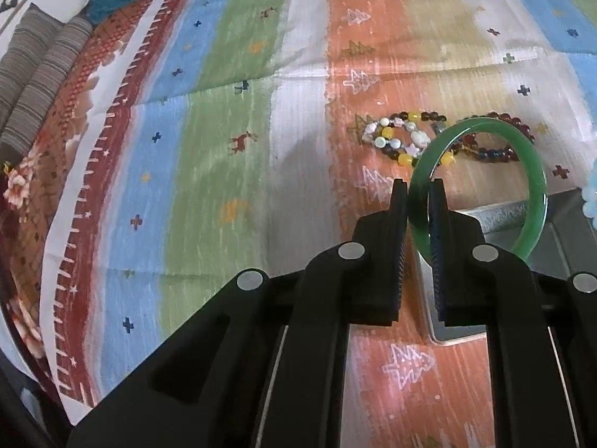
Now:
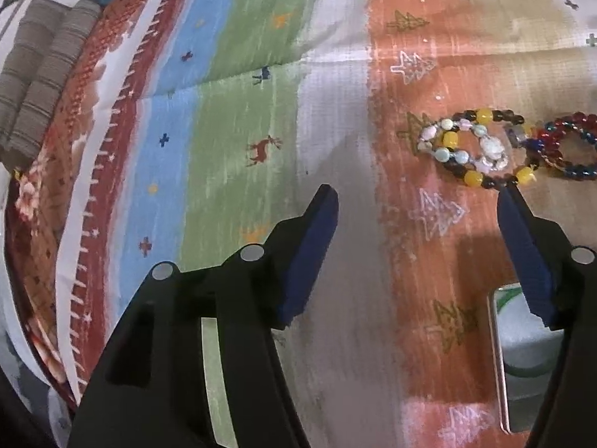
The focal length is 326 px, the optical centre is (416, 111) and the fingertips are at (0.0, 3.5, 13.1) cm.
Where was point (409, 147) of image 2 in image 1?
[355, 139]
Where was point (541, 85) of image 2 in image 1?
[462, 93]
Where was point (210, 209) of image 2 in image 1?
[196, 190]
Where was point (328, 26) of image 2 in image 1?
[295, 52]
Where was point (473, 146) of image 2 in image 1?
[405, 137]
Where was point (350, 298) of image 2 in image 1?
[308, 248]
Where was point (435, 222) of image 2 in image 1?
[375, 192]
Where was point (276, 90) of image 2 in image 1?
[253, 98]
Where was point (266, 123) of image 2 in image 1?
[245, 123]
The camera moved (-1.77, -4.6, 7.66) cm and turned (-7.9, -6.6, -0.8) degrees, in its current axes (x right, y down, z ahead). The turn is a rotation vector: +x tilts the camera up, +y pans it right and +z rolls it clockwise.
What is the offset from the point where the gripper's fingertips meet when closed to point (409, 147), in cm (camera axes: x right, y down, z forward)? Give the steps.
In image 1: (355, 139)
Lens distortion: small
With the camera's turn undone = (355, 139) rotated by (7.9, 6.6, 0.8) degrees = (393, 93)
Shift in y = 93 - 147 = -54 px
Pixels from centre = 93 - 111 = -18 px
Depth = (focal length * move down - pixels from centre * move ahead) / shift = (326 * (-4.6) - (-18) * 7.66) / (-54) = (-1499.6 - (-137.88)) / (-54) = -1361.72 / (-54) = 25.2 cm
Right of the camera = (x - centre x) * depth / focal length = (409 - 416) * 25.2 / 326 = -0.5 cm
Down from the camera = (y - centre y) * depth / focal length = (147 - 111) * 25.2 / 326 = 2.8 cm
From the fingertips = (right, down, depth) - fingertips = (-0.5, 2.8, 25.2) - (0.0, 3.5, 13.1) = (-0.5, -0.7, 12.1) cm
Would closing now pinch that exact spot? no
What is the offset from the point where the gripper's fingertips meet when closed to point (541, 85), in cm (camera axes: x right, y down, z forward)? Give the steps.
In image 1: (462, 93)
Lens distortion: too large to triangulate
Depth ≈ 27.9 cm
Right of the camera ≈ 11.2 cm
Down from the camera ≈ -2.3 cm
From the fingertips = (right, down, depth) - fingertips = (11.2, -2.3, 27.9) - (0.0, 3.5, 13.1) = (11.2, -5.8, 14.8) cm
Would closing now pinch that exact spot? no
